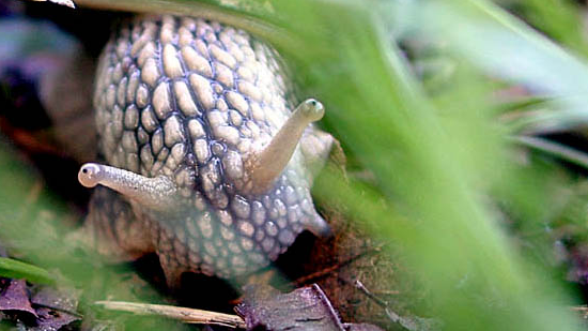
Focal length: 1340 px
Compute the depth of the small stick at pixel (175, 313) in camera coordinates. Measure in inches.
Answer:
Around 4.8in
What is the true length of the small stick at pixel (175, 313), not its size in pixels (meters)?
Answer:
Around 0.014m
